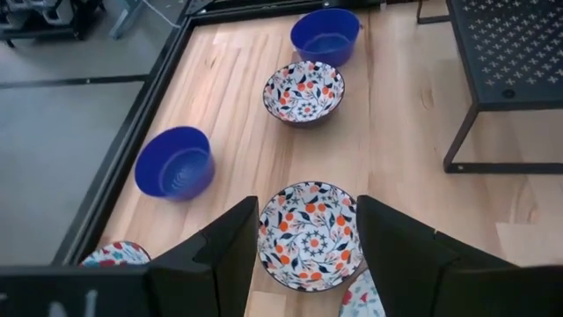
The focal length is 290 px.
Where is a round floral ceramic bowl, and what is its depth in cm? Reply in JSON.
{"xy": [310, 252], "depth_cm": 34.1}
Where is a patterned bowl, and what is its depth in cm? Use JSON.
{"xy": [120, 254], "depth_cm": 36.1}
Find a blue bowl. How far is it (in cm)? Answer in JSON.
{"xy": [174, 167], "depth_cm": 46.1}
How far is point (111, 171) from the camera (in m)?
0.47
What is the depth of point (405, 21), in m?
0.52
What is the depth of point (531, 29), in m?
0.28
